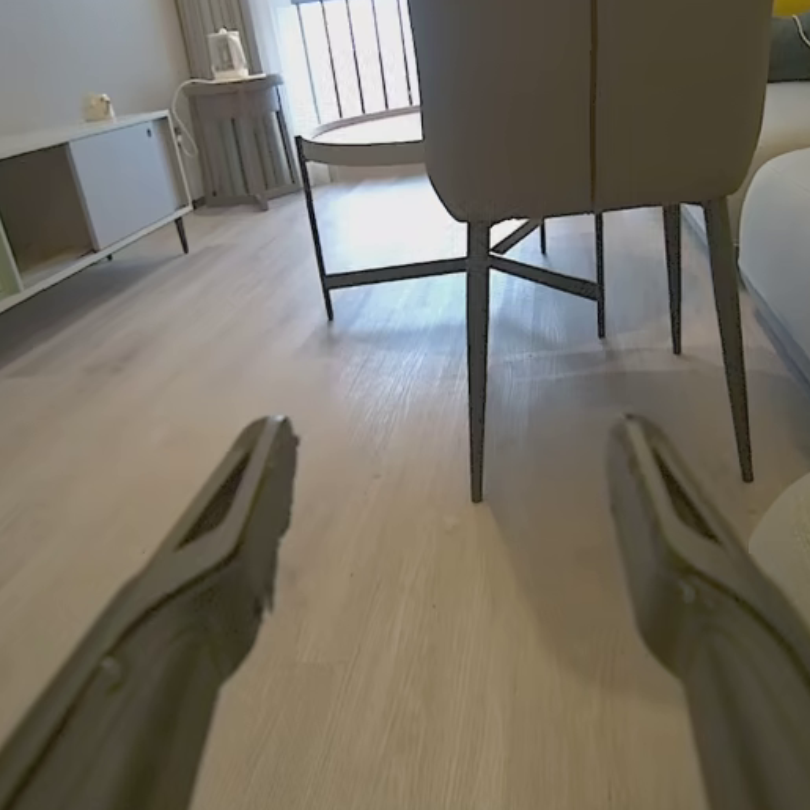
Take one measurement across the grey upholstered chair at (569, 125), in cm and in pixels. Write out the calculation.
Physical size ~ 40.8 cm
Edge pixels: (423, 125), (760, 125)
Size in the image = 760 - 423 = 337 px
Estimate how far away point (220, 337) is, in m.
2.020
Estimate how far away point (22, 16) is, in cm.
272.9
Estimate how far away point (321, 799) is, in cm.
71.8
